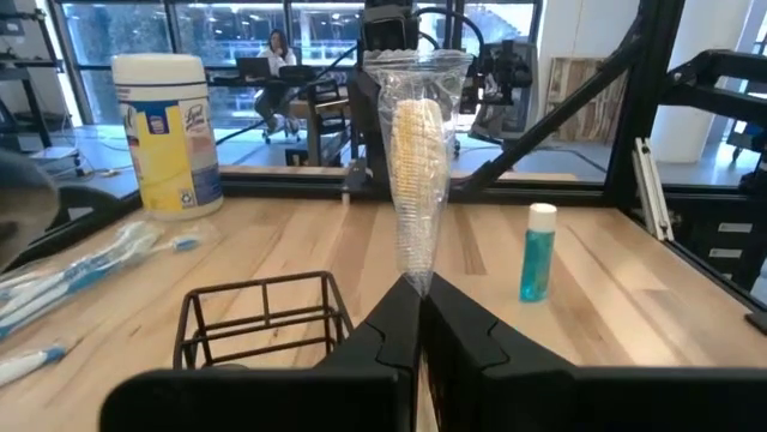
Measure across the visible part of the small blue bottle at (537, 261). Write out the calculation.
Actual span ≈ 9.3 cm
Edge pixels: (533, 301), (543, 203)
Span in pixels = √((543 - 533)² + (301 - 203)²) = 99 px
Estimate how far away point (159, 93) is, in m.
0.456
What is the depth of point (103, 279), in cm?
38.7
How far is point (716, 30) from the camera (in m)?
3.320
